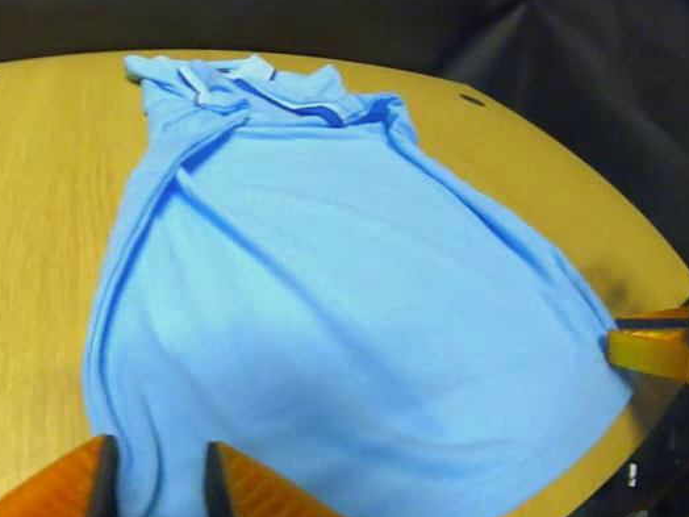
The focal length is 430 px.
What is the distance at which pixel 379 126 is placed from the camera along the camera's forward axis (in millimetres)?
408

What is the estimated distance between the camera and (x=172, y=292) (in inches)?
7.08

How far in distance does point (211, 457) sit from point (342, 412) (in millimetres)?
60

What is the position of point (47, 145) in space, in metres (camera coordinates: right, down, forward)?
(-0.216, -0.106, 0.251)

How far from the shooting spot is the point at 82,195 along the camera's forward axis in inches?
8.49

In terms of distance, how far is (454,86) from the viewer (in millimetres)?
827

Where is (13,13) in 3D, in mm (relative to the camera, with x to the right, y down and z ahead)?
(-409, -427, 368)

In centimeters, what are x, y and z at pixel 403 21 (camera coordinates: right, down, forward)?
(16.9, -50.7, 70.5)

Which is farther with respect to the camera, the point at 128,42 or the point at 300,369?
the point at 128,42

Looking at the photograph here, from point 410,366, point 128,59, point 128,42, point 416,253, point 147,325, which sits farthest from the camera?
point 128,42

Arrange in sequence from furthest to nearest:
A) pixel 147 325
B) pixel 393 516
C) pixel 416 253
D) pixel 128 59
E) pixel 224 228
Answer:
pixel 128 59
pixel 416 253
pixel 224 228
pixel 147 325
pixel 393 516

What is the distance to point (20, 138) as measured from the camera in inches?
9.83

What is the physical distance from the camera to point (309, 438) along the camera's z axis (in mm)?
149

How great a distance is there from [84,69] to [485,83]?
89.7 cm

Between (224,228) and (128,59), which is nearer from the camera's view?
(224,228)

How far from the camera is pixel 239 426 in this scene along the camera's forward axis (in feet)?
0.470

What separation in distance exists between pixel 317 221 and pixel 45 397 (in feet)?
0.610

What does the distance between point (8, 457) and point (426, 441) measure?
16.4 centimetres

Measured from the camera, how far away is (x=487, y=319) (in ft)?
0.784

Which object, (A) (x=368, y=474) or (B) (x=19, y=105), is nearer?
(A) (x=368, y=474)

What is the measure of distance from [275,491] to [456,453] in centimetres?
9.2

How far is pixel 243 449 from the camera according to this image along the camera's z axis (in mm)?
137

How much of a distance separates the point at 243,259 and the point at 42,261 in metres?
0.104
